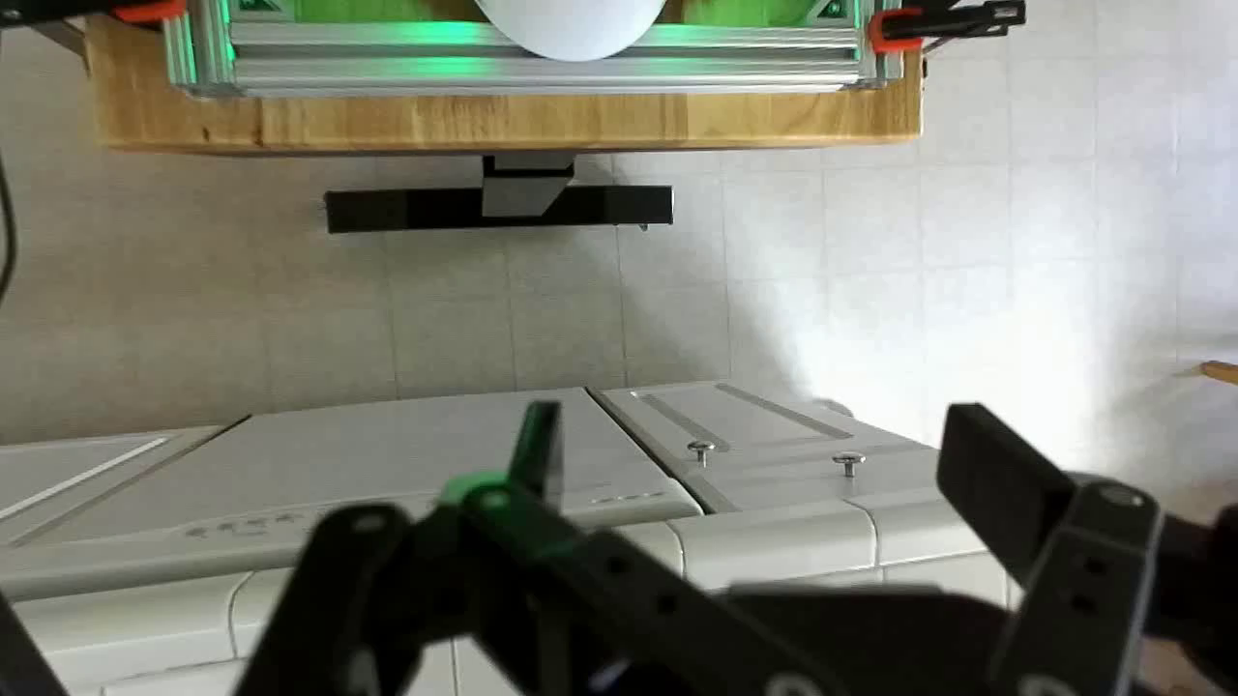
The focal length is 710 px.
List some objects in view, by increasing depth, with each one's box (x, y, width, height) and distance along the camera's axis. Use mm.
- aluminum frame: [164, 0, 737, 98], 449 mm
- white cabinet: [15, 575, 231, 110], 467 mm
- wooden table: [87, 17, 834, 136], 472 mm
- white cabinet: [667, 501, 209, 89], 537 mm
- white cabinet: [848, 488, 138, 78], 565 mm
- white cabinet: [882, 553, 127, 54], 578 mm
- white cabinet: [0, 426, 221, 119], 890 mm

